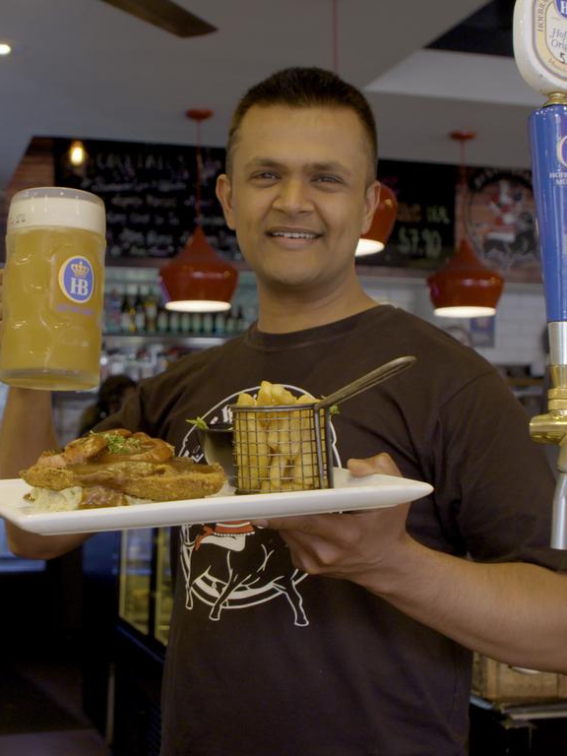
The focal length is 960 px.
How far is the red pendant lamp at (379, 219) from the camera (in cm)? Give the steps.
Edge pixels: (388, 186), (360, 258)
Real span ~ 30.5 cm
Apparent span = sqrt((388 - 360)**2 + (258 - 186)**2) = 77 px
Distance from the camera = focal length * real span / apparent span = 960 * 30.5 / 77 = 380.3 cm
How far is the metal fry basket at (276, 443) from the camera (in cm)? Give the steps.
Edge pixels: (233, 449), (332, 449)
Real span ~ 11.2 cm
Apparent span = 332 - 233 = 99 px
Distance from the camera = focal length * real span / apparent span = 960 * 11.2 / 99 = 108.6 cm
